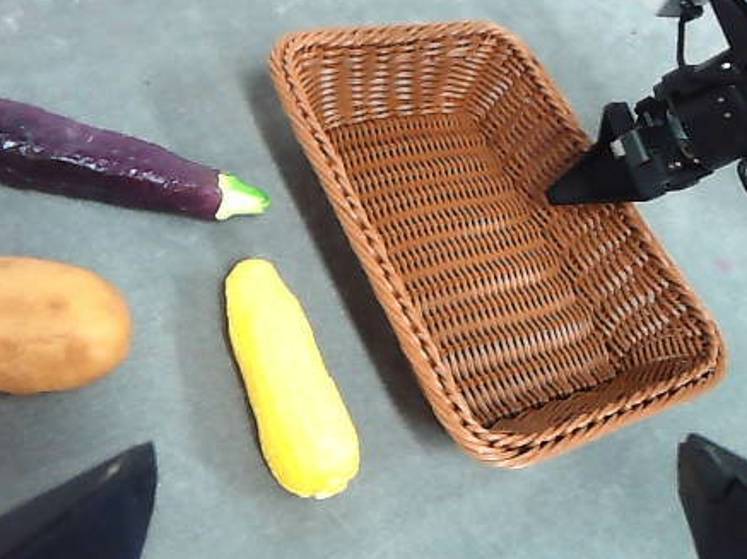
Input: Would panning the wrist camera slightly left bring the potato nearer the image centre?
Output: yes
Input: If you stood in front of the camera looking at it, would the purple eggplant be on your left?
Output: no
